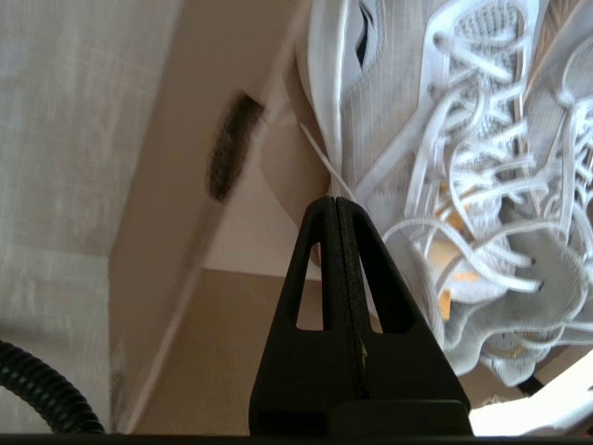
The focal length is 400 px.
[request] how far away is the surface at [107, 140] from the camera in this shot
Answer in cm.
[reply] The surface at [107, 140] sits about 19.9 centimeters away.
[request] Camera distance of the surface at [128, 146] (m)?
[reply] 0.204 meters or so.
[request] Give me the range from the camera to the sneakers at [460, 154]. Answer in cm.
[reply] Looks like 17.6 centimeters.
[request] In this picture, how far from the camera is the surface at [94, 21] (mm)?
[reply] 169 millimeters.
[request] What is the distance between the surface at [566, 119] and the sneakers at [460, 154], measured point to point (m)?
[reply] roughly 0.057 meters
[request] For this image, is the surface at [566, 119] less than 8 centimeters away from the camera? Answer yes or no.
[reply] no
